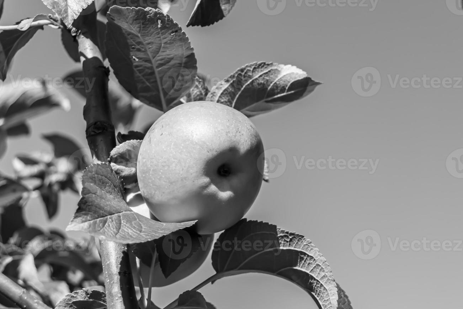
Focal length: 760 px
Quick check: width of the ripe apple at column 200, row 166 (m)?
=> 0.072 m
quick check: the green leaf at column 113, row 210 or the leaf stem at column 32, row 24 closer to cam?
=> the green leaf
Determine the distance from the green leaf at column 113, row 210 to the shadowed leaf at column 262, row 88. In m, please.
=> 0.147 m
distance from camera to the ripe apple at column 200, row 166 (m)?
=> 0.424 m
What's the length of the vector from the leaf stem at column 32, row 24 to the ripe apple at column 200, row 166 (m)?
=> 0.155 m
